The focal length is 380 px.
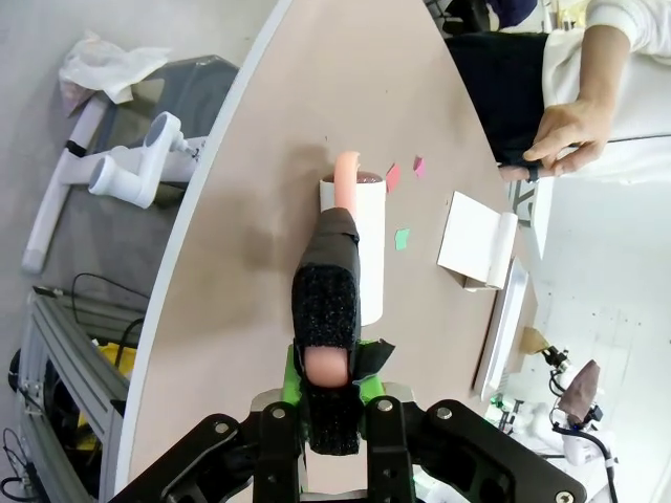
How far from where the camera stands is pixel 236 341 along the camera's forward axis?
226 mm

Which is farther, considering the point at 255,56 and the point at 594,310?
the point at 594,310

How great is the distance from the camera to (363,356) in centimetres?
12.3

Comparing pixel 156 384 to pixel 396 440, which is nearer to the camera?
pixel 396 440

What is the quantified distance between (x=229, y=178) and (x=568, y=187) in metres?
3.54

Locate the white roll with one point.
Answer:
(371, 252)

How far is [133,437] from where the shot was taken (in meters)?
0.17

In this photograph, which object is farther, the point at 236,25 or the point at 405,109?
the point at 236,25

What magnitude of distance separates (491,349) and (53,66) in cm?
128.0

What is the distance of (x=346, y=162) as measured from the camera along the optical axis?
0.742ft

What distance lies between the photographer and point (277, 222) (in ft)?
0.78

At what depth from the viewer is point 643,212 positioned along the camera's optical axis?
2.72 meters

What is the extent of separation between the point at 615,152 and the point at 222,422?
91.5cm

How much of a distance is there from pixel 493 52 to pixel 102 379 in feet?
3.02

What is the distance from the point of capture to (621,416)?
110.71 inches

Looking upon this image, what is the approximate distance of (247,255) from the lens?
0.22 m

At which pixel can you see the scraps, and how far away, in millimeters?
(401, 239), 380 millimeters

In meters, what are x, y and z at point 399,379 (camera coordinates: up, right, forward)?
(-0.135, 0.070, 0.449)

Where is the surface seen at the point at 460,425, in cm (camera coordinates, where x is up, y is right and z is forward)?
(-4.3, 3.3, 9.6)
